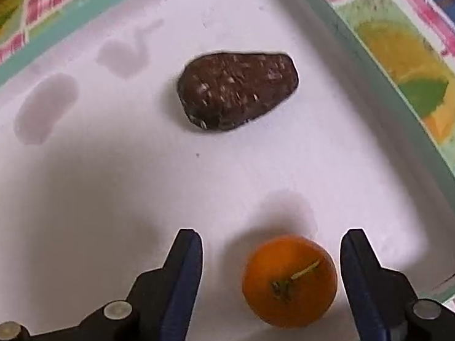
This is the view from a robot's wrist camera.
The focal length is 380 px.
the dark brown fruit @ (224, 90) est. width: 0.033 meters.
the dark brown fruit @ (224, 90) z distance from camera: 0.161 meters.
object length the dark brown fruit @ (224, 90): 0.054 meters.
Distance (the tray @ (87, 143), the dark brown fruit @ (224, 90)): 0.097 meters.
